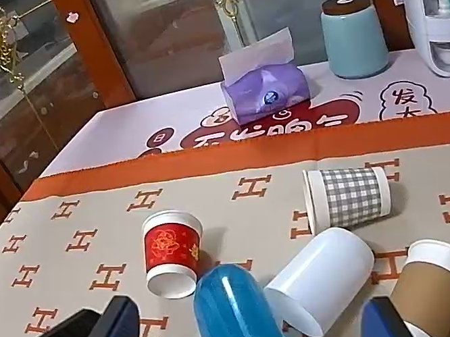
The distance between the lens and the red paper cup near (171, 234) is 44.4 cm.
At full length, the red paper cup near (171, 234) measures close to 9.9 cm.
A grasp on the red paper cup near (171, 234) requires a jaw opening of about 5.9 cm.
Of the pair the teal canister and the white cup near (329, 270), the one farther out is the teal canister.
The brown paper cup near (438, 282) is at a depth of 29.2 cm.
